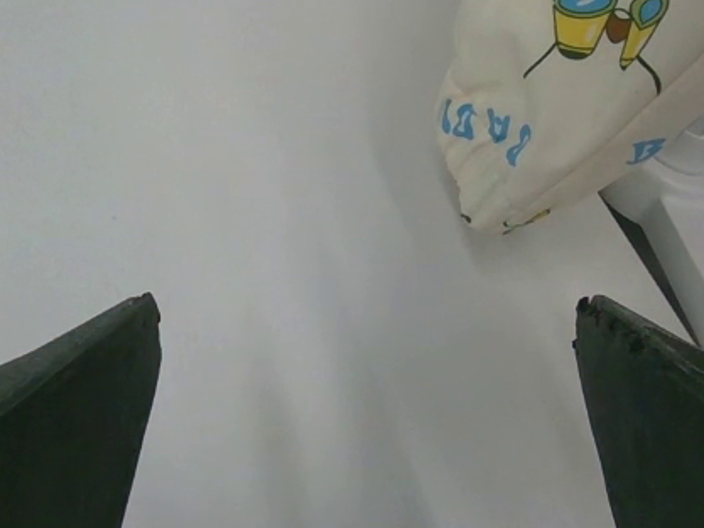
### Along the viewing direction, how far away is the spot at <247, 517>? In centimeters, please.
Close to 22 cm.

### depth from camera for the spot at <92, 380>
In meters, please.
It's about 0.12 m away.

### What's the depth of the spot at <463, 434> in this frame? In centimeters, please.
Its depth is about 25 cm.

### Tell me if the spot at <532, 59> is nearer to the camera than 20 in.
yes

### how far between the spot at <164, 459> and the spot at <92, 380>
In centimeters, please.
approx 12 cm

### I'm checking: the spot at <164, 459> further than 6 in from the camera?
yes

